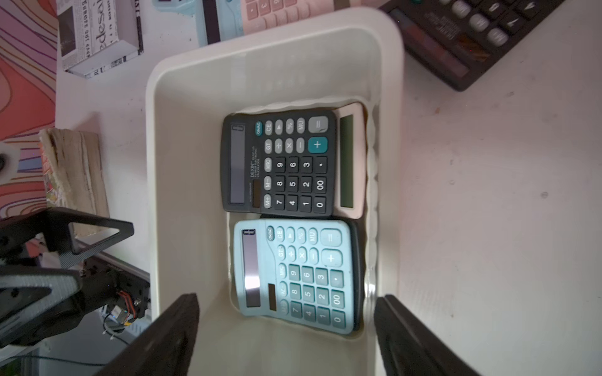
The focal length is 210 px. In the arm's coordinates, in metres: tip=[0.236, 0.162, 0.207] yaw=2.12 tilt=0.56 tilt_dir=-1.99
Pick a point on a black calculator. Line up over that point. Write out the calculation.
Black calculator: pixel (280, 164)
Spot straight below the gripper: (337, 235)
Offset right in the image: about -0.069 m
Offset up in the image: about 0.075 m
Image right, in the arm's axes = (cos(yaw), sin(yaw)) = (cos(2.12), sin(2.12)) = (-0.522, 0.853)
Image up, in the arm's axes = (-sin(yaw), cos(yaw)) = (-0.853, -0.522)
Move = offset right * image right + offset up * image up = -0.069 * (-0.522, 0.853) + 0.075 * (-0.853, -0.522) = (-0.028, -0.098) m
Target = tip + move = (0.236, 0.162) + (-0.028, -0.098) = (0.208, 0.064) m
Distance to move = sqrt((-0.028)^2 + (-0.098)^2) = 0.102 m
Lined up already (within 0.02 m)? 0.102 >= 0.02, so no
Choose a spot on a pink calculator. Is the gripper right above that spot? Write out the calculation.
Pink calculator: pixel (352, 163)
Spot straight below the gripper: (337, 235)
Offset right in the image: about 0.015 m
Offset up in the image: about 0.075 m
Image right, in the arm's axes = (cos(yaw), sin(yaw)) = (cos(2.12), sin(2.12)) = (-0.522, 0.853)
Image up, in the arm's axes = (-sin(yaw), cos(yaw)) = (-0.853, -0.522)
Move = offset right * image right + offset up * image up = 0.015 * (-0.522, 0.853) + 0.075 * (-0.853, -0.522) = (-0.072, -0.026) m
Target = tip + move = (0.236, 0.162) + (-0.072, -0.026) = (0.164, 0.136) m
Distance to move = sqrt((-0.072)^2 + (-0.026)^2) = 0.077 m
Lined up (within 0.02 m)? 0.077 >= 0.02, so no
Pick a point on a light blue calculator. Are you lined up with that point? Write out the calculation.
Light blue calculator: pixel (296, 277)
Spot straight below the gripper: (337, 235)
Offset right in the image: about -0.048 m
Offset up in the image: about -0.052 m
Image right, in the arm's axes = (cos(yaw), sin(yaw)) = (cos(2.12), sin(2.12)) = (-0.522, 0.853)
Image up, in the arm's axes = (-sin(yaw), cos(yaw)) = (-0.853, -0.522)
Move = offset right * image right + offset up * image up = -0.048 * (-0.522, 0.853) + (-0.052) * (-0.853, -0.522) = (0.069, -0.014) m
Target = tip + move = (0.236, 0.162) + (0.069, -0.014) = (0.305, 0.148) m
Distance to move = sqrt(0.069^2 + (-0.014)^2) = 0.070 m
Lined up (within 0.02 m)? 0.070 >= 0.02, so no
